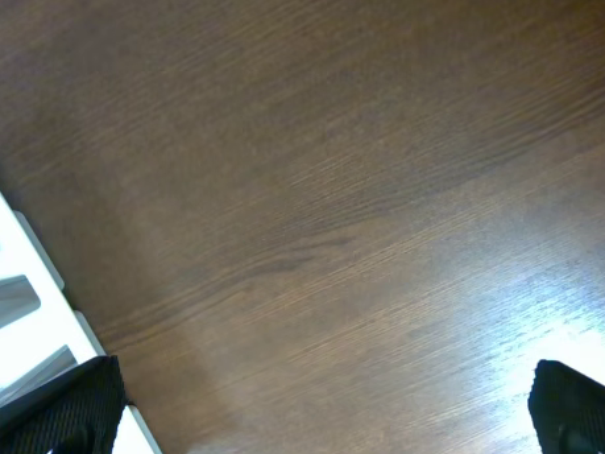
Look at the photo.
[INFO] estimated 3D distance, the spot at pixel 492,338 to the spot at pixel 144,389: 12.7 in.
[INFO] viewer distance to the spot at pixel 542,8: 13.3 in.
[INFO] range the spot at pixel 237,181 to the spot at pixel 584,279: 12.4 in.
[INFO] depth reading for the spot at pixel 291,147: 14.5 in.
